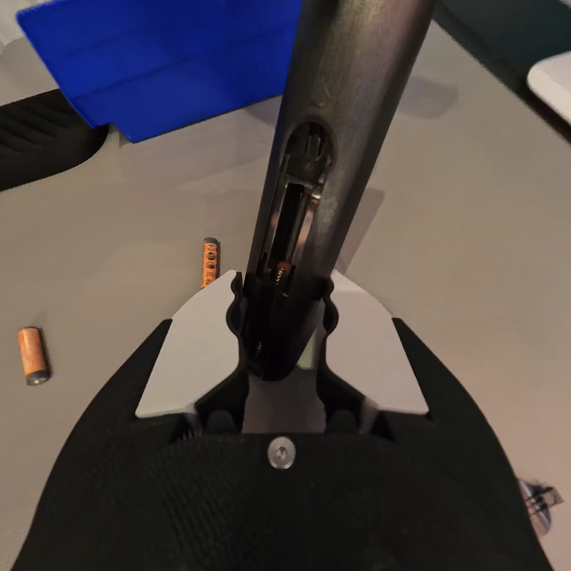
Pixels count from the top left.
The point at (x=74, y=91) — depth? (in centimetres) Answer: 19.7
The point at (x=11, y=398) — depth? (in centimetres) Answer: 16.2
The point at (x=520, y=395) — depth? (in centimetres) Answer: 12.8
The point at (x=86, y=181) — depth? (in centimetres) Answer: 23.9
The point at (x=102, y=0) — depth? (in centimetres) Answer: 15.8
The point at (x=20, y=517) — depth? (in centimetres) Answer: 13.5
